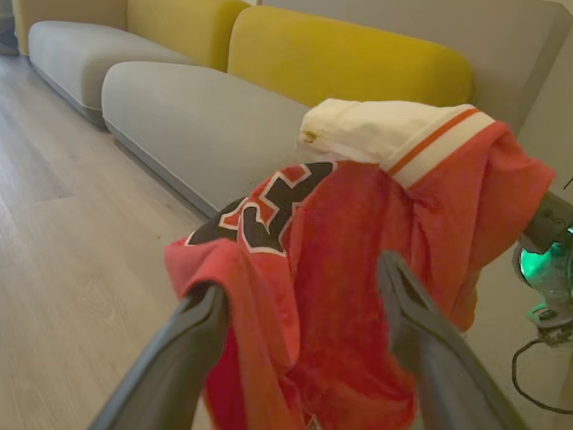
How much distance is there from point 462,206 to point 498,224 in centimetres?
2.0

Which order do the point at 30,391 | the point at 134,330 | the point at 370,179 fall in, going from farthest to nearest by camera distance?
the point at 134,330
the point at 30,391
the point at 370,179

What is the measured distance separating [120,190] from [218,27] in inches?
38.89

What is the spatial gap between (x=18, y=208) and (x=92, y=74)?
0.747 meters

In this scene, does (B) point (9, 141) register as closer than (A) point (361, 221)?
No

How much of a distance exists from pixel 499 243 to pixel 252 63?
166.3 cm

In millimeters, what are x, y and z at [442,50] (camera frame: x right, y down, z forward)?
(504, -536, 1122)

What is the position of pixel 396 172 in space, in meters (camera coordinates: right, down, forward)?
(0.050, -0.019, 0.161)

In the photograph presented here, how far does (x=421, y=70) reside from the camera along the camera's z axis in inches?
43.65

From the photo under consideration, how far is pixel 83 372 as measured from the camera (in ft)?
2.222

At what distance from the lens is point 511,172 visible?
0.149 m

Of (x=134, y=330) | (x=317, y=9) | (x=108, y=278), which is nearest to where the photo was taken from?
(x=134, y=330)

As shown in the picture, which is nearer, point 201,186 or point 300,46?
point 201,186

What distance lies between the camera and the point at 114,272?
0.920 m

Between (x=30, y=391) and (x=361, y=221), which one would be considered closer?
(x=361, y=221)

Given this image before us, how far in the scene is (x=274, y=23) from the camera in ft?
4.992

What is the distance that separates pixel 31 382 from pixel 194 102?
2.677ft

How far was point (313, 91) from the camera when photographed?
4.620 feet

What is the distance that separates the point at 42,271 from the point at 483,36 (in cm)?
149.1

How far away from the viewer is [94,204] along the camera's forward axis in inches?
45.91

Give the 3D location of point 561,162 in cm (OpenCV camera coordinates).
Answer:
(105.5, -20.2, 127.9)

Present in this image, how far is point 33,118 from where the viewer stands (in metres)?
1.667

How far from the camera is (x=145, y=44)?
1815 millimetres
